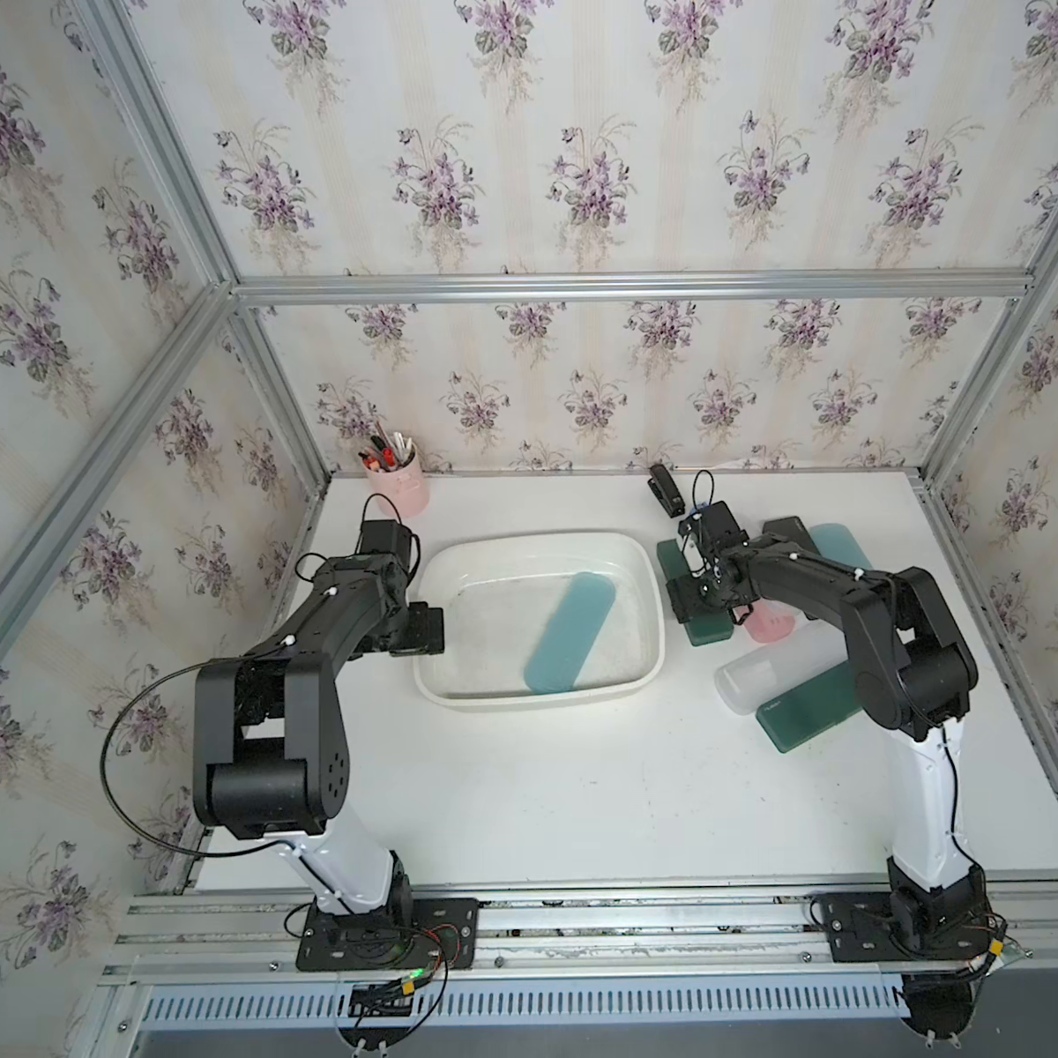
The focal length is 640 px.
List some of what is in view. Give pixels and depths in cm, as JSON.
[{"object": "white plastic storage box", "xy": [500, 591], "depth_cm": 106.0}, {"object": "black stapler", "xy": [665, 489], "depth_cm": 116.3}, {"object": "dark green pencil case front", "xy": [793, 718], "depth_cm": 90.9}, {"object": "pens in cup", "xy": [380, 458], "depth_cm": 108.0}, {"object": "pink pen holder cup", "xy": [407, 485], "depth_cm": 109.9}]
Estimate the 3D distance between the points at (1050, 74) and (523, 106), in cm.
65.0
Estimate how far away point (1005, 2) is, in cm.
74.6
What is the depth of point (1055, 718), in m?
0.962
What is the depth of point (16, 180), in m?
0.632
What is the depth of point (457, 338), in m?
1.053
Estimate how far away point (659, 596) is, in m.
0.960
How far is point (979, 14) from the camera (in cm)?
74.7
